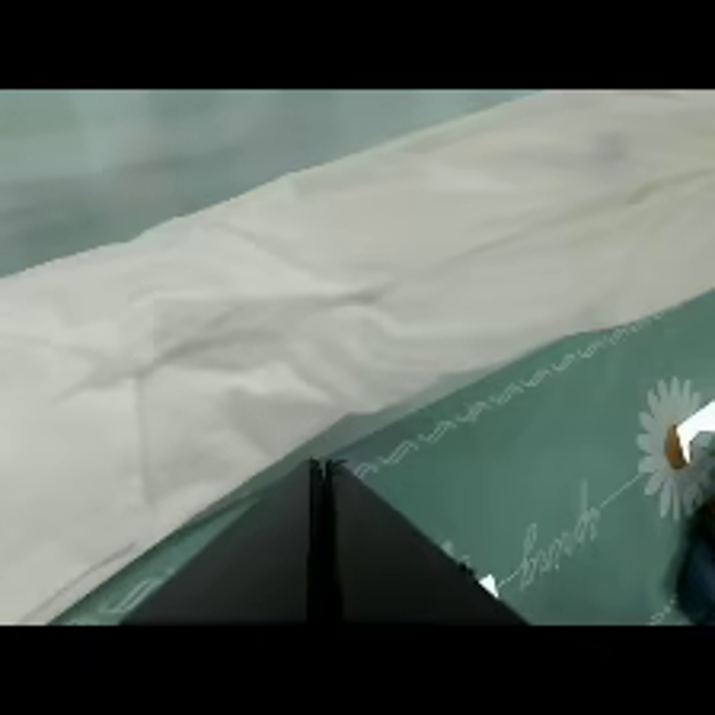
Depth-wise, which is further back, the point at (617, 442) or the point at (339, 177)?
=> The point at (617, 442).
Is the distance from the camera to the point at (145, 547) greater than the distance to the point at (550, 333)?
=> No.
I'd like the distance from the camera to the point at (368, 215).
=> 45.7 cm.
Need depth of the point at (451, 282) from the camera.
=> 49.8 cm.
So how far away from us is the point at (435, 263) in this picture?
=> 49.0 cm.
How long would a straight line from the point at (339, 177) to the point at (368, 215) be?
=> 2.9 cm.
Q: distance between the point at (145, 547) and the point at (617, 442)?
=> 39.6 cm.
